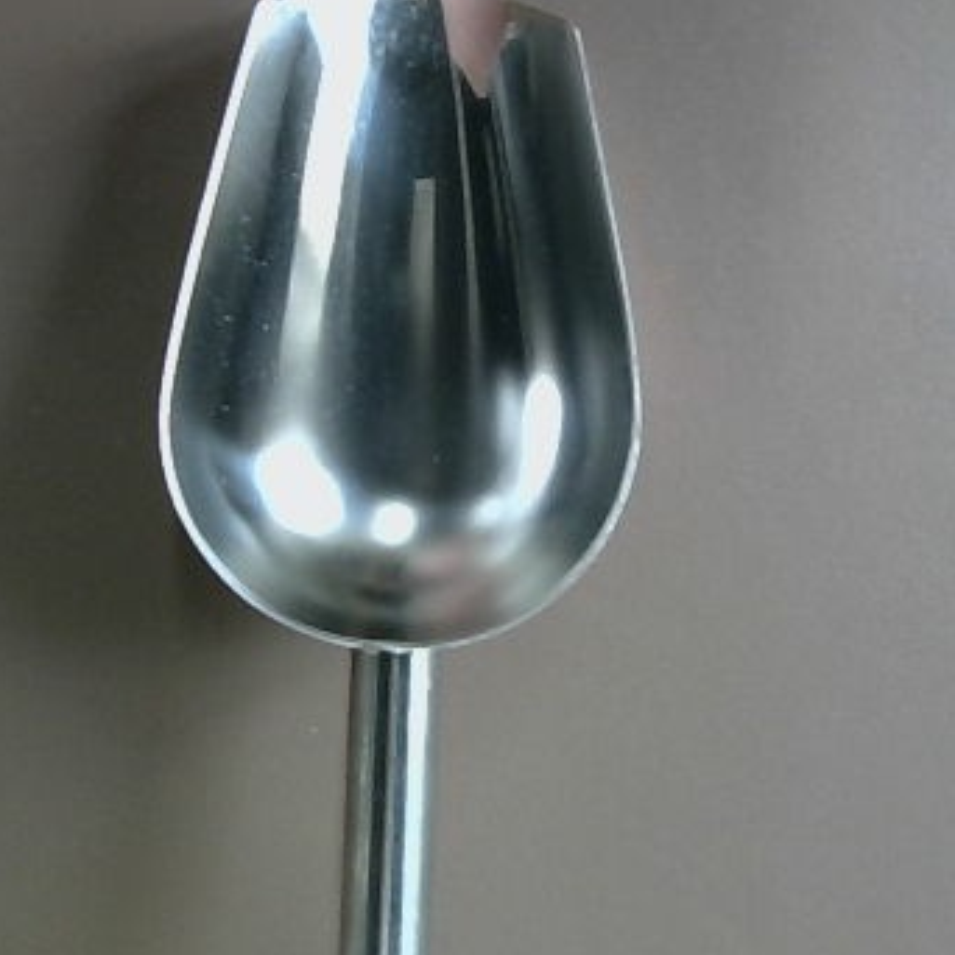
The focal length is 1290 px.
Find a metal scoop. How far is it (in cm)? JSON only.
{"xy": [397, 409], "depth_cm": 28.4}
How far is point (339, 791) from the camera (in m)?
0.309
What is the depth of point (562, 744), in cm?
31.3
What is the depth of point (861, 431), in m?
0.313
